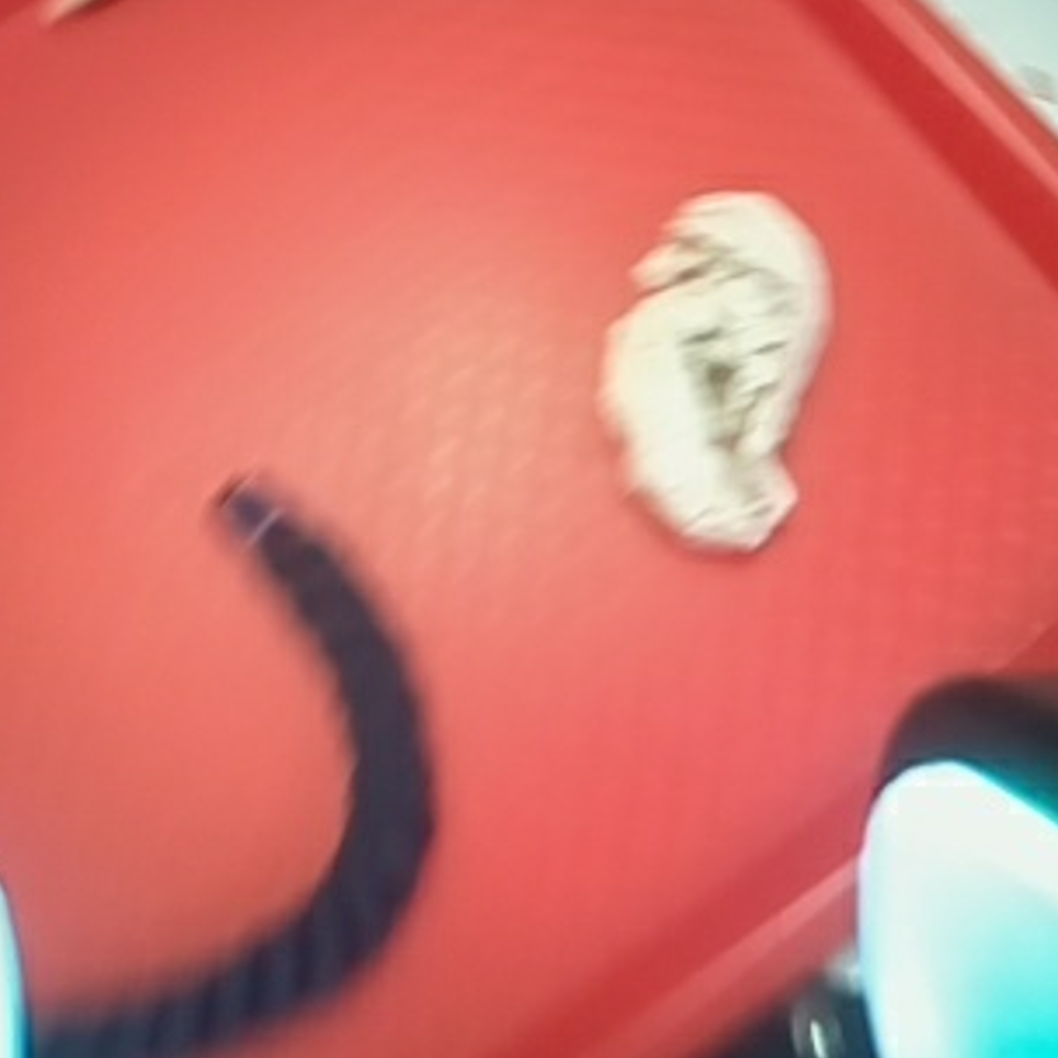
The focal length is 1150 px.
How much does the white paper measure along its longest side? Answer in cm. 7.8
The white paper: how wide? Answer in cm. 4.3
